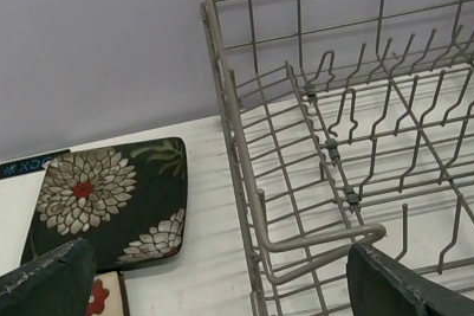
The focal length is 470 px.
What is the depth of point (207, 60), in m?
0.617
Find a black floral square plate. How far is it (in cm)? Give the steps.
Location: (118, 198)
Opposite edges: (34, 216), (186, 199)
Apparent span = sqrt((186 - 34)**2 + (216 - 199)**2) = 153 px
Physical span ~ 19.2 cm
Depth = focal length * physical span / apparent span = 470 * 19.2 / 153 = 59.0 cm
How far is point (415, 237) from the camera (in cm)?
48.9
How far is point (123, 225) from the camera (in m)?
0.559
